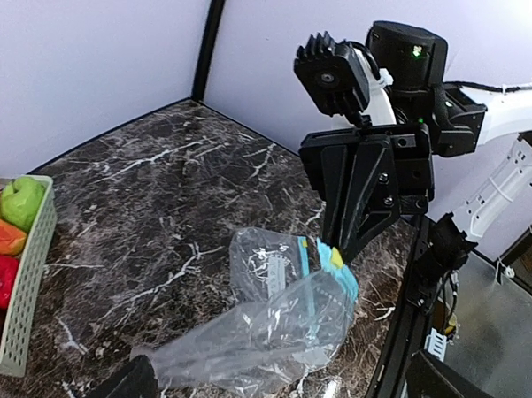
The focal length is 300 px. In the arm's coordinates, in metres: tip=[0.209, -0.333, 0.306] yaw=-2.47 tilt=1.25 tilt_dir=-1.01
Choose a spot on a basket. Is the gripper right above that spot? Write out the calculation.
Basket: pixel (24, 295)
Going straight down, the gripper lands: below the image
Gap right in the image ≈ -0.257 m
Gap up in the image ≈ 0.104 m
Image right, in the arm's axes = (cos(yaw), sin(yaw)) = (cos(-2.47), sin(-2.47)) = (-0.783, -0.622)
Image up, in the arm's axes = (-sin(yaw), cos(yaw)) = (0.622, -0.783)
Move = gap right × image right + gap up × image up = -0.257 × (-0.783, -0.622) + 0.104 × (0.622, -0.783) = (0.266, 0.078) m
New position = tip + move = (0.209, -0.333) + (0.266, 0.078) = (0.475, -0.255) m
Length of the move = √(0.266² + 0.078²) = 0.277 m
Lined up (within 0.02 m)? 0.277 ≥ 0.02, so no
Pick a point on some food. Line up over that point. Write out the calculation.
Food: pixel (22, 195)
Going straight down, the gripper lands: below the image
Gap right in the image ≈ -0.308 m
Gap up in the image ≈ 0.218 m
Image right, in the arm's axes = (cos(yaw), sin(yaw)) = (cos(-2.47), sin(-2.47)) = (-0.783, -0.622)
Image up, in the arm's axes = (-sin(yaw), cos(yaw)) = (0.622, -0.783)
Move = gap right × image right + gap up × image up = -0.308 × (-0.783, -0.622) + 0.218 × (0.622, -0.783) = (0.377, 0.021) m
New position = tip + move = (0.209, -0.333) + (0.377, 0.021) = (0.586, -0.312) m
Length of the move = √(0.377² + 0.021²) = 0.378 m
Lined up already (within 0.02 m)? 0.378 ≥ 0.02, so no
